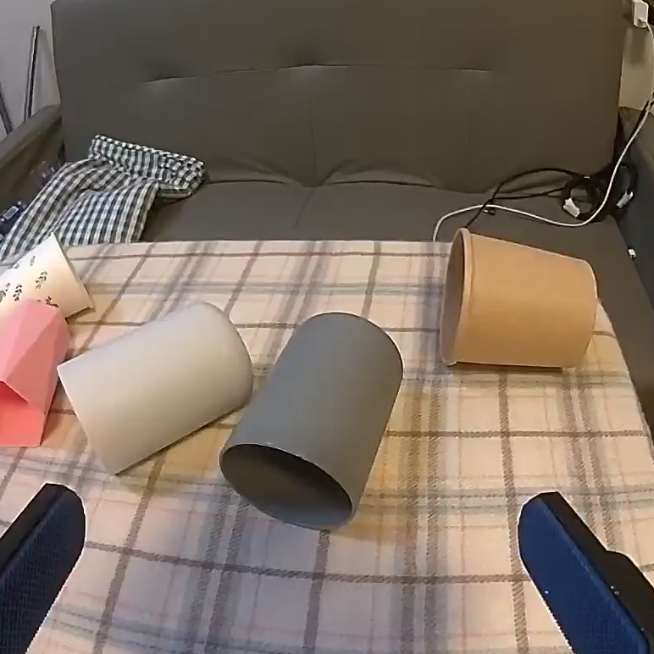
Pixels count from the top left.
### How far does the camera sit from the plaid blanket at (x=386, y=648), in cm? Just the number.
21.2

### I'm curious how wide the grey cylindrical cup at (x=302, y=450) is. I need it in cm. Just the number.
6.4

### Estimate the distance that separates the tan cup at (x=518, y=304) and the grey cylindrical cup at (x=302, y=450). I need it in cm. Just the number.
15.7

